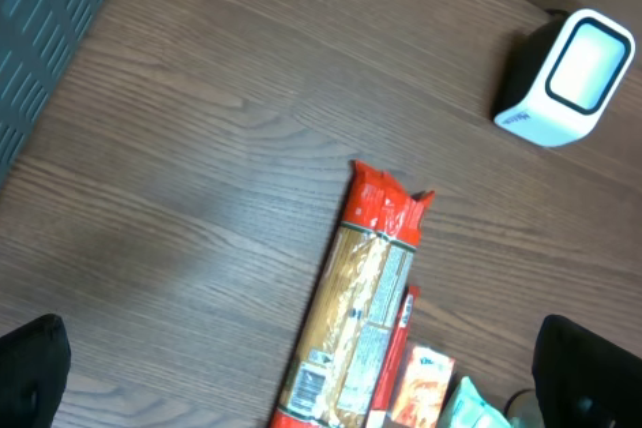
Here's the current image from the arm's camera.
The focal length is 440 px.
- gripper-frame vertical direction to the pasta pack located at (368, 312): down
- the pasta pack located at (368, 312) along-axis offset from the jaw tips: 249 mm
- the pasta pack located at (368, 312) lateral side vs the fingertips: right
